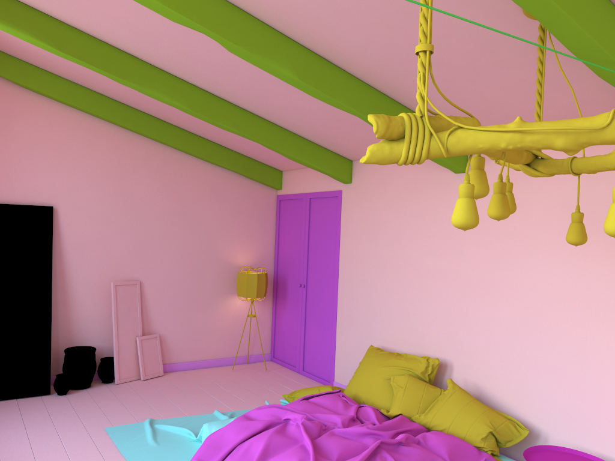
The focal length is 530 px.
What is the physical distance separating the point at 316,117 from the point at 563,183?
246 cm

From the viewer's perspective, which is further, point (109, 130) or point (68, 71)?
point (109, 130)

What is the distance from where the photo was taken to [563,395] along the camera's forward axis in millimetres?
4288

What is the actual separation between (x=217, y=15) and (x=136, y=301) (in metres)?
4.41

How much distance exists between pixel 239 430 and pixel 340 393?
1346 millimetres

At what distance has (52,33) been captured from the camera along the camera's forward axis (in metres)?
4.80

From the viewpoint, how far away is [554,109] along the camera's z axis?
407cm

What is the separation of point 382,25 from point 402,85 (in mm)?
839

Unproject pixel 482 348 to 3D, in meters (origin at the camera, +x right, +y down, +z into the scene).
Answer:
(1.63, 1.04, 4.96)

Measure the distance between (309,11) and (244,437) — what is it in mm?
3229

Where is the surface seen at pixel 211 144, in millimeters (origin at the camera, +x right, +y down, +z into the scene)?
(-1350, -1301, 7507)

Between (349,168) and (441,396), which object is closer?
(441,396)

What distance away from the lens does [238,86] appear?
17.2 feet

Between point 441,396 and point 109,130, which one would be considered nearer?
point 441,396

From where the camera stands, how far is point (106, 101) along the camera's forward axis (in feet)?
22.1

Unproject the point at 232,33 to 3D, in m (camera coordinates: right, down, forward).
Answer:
(-0.53, -1.45, 3.78)

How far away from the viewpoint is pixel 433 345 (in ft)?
17.9

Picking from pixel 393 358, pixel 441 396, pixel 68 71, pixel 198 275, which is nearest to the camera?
pixel 441 396

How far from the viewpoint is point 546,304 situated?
4431 mm

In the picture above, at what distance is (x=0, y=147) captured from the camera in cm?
622

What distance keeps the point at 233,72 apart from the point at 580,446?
4309mm

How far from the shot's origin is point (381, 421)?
481 cm

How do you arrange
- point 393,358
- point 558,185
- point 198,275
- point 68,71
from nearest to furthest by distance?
point 558,185, point 393,358, point 68,71, point 198,275
